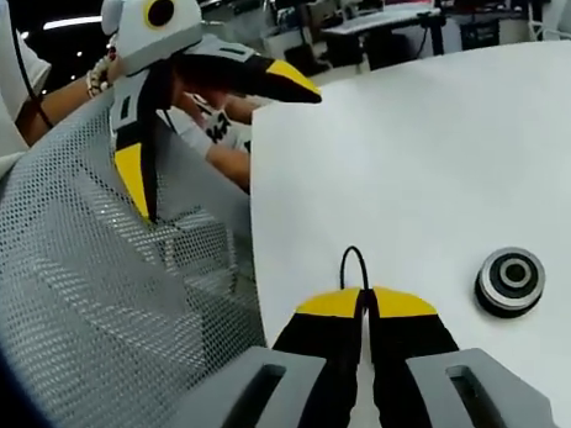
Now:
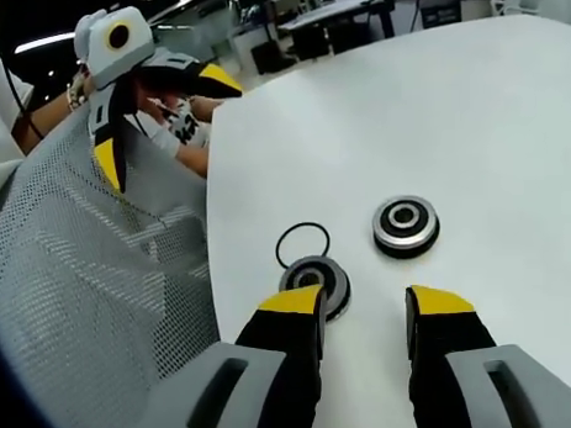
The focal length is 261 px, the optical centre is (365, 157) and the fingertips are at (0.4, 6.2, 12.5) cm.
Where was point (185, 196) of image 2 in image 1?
[223, 211]
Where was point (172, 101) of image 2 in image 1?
[218, 99]
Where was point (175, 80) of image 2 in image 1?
[229, 75]
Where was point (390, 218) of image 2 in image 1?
[501, 275]
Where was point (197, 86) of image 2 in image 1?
[261, 85]
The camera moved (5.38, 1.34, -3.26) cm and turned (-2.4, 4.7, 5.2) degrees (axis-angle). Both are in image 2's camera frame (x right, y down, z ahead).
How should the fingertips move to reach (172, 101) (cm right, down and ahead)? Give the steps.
Same point in image 1: (218, 99)
Lens distortion: too large to triangulate
Depth ≈ 22.4 cm
Right of the camera ≈ -21.2 cm
Down from the camera ≈ -6.1 cm
Offset = (right, down, depth) - fingertips = (-21.2, -6.1, 22.4) - (0.4, 6.2, 12.5) = (-21.6, -12.3, 9.9) cm
Between the fingers? no
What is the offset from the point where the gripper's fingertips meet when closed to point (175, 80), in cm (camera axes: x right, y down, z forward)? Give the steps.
Same point in image 1: (229, 75)
Lens distortion: too large to triangulate
Depth ≈ 19.6 cm
Right of the camera ≈ -18.4 cm
Down from the camera ≈ -7.5 cm
Offset = (right, down, depth) - fingertips = (-18.4, -7.5, 19.6) - (0.4, 6.2, 12.5) = (-18.8, -13.7, 7.1) cm
Between the fingers? no
